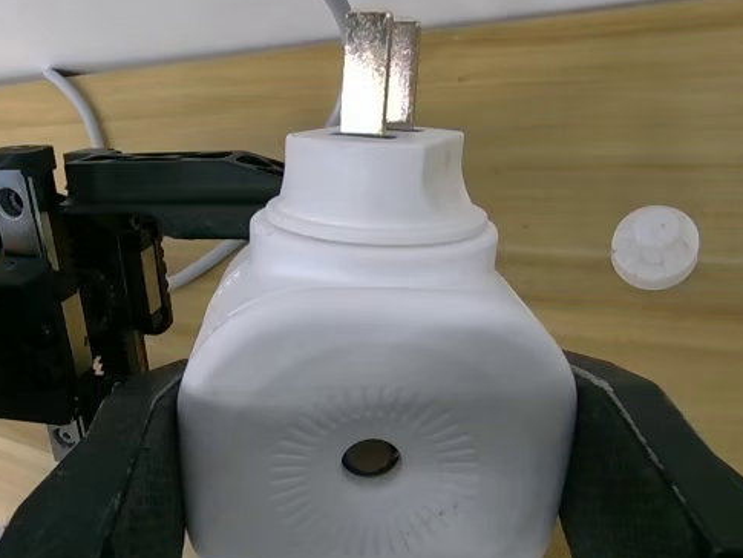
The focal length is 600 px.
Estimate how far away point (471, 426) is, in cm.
7.9
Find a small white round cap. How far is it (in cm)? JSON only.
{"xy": [654, 246], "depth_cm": 21.6}
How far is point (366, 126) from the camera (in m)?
0.080
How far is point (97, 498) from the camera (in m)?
0.063
